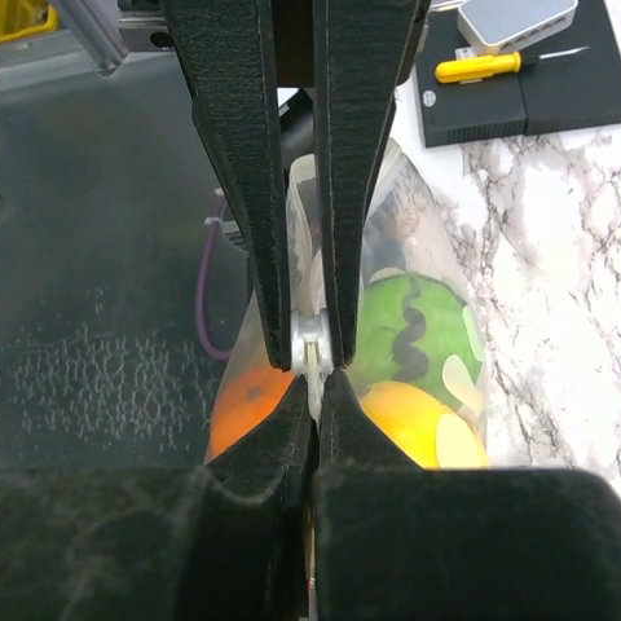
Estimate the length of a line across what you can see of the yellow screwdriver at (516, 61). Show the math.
True size ~ 14.7 cm
Endpoints: (435, 74), (579, 52)
Size in pixels = sqrt((579 - 435)**2 + (74 - 52)**2) = 146 px
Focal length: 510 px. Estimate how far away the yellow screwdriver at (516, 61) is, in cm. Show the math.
Depth = focal length * true size / size in pixels = 510 * 14.7 / 146 = 51.3 cm
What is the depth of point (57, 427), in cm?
49.7
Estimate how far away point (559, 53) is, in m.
0.501
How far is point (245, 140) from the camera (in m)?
0.092
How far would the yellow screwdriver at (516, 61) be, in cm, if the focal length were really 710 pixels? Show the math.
Depth = focal length * true size / size in pixels = 710 * 14.7 / 146 = 71.5 cm
